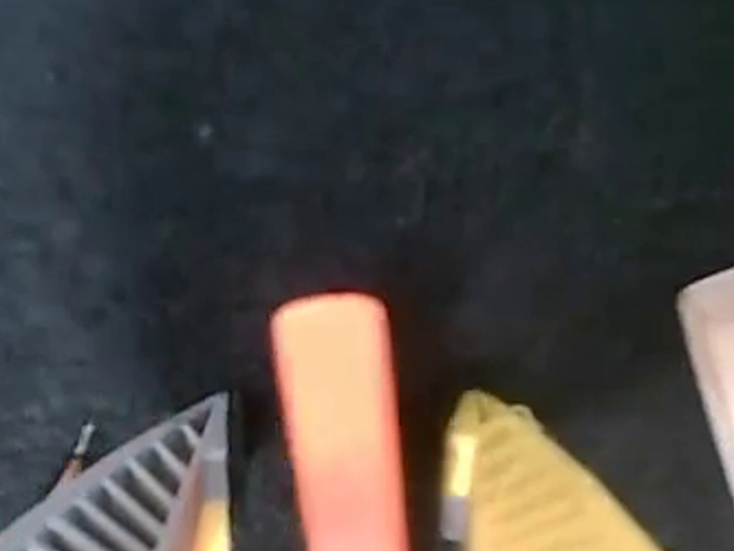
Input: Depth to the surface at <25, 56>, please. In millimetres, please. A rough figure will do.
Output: 90 millimetres
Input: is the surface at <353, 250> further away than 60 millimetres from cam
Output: yep
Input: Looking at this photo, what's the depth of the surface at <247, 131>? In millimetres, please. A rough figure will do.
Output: 96 millimetres
